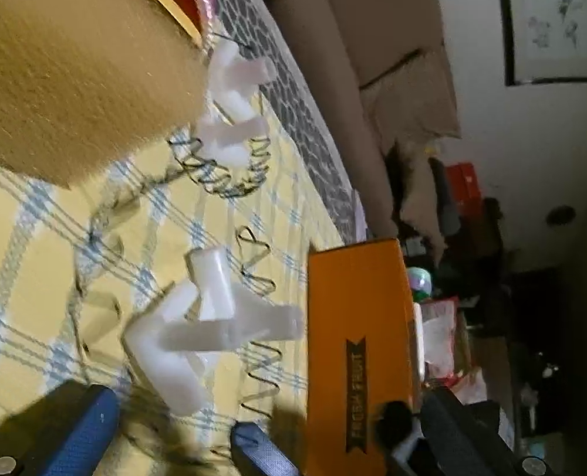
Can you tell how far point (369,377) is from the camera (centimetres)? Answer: Estimated at 28.4 centimetres.
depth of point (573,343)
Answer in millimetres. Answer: 2831 millimetres or so.
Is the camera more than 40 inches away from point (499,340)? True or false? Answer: true
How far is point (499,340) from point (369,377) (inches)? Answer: About 90.9 inches apart.
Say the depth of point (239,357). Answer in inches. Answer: The camera is 8.0 inches from point (239,357).
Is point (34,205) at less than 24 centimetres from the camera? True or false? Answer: true
